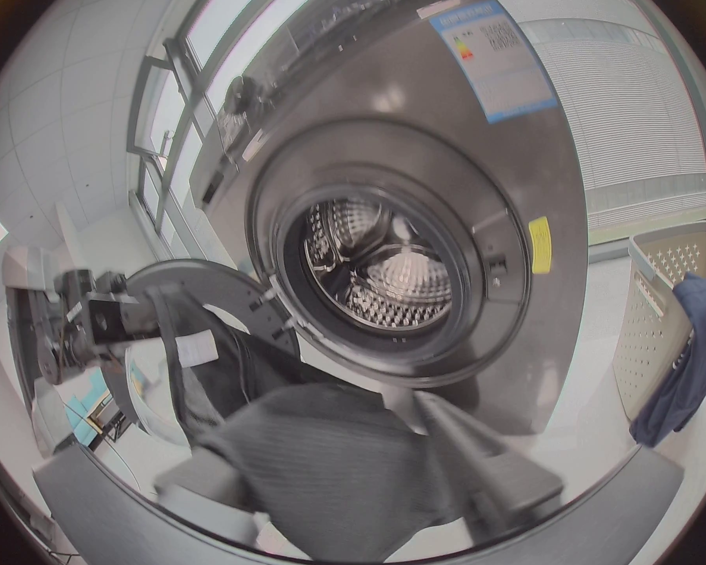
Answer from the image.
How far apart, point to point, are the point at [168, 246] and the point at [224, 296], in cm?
352.9 cm
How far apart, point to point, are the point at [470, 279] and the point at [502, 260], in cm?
4.1 cm
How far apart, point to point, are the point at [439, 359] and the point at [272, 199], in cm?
36.7 cm
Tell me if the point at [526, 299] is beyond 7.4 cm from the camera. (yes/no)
yes
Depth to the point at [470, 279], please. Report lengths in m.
0.209 m
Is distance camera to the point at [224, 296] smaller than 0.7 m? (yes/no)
yes
